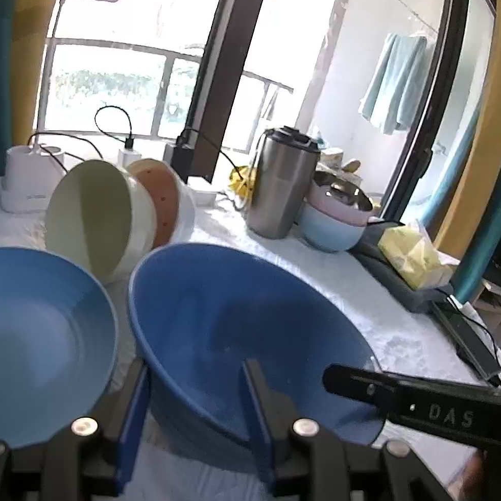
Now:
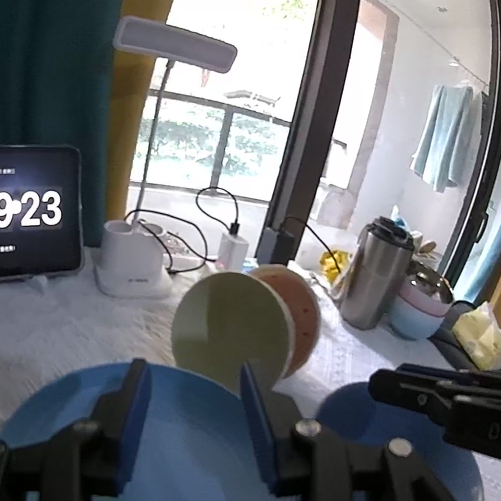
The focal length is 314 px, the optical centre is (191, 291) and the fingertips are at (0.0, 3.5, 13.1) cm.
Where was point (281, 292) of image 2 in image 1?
[148, 184]
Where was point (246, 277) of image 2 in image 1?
[108, 165]
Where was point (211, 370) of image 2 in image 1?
[80, 258]
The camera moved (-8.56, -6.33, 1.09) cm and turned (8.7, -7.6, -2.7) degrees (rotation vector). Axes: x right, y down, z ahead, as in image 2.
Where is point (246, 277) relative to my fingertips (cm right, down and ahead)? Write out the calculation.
Same point in image 1: (108, 165)
Lens distortion: too large to triangulate
Estimated depth ≈ 25.9 cm
Right of the camera = (x − centre x) × depth / focal length = (246 − 191) × 25.9 / 314 = 4.5 cm
Down from the camera = (y − centre y) × depth / focal length = (277 − 291) × 25.9 / 314 = -1.2 cm
From the fingertips = (right, down, depth) − fingertips = (4.5, -1.2, 25.9) − (0.0, 3.5, 13.1) = (4.5, -4.7, 12.8) cm
Between the fingers? no
